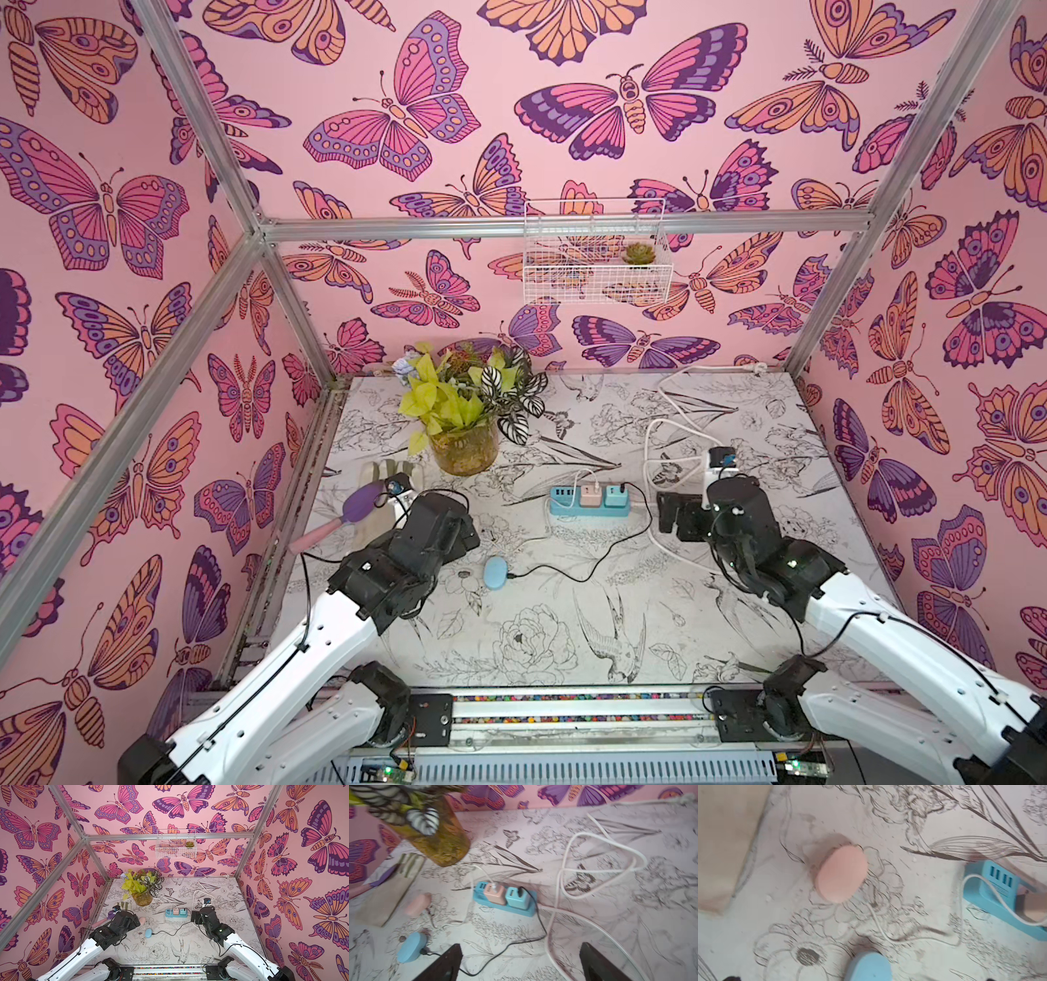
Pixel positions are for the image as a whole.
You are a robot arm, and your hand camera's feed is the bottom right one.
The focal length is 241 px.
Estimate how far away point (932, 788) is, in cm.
33.7
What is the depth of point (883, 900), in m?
0.277
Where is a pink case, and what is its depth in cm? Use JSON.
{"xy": [843, 878], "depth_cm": 23.9}
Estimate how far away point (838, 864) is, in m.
0.239
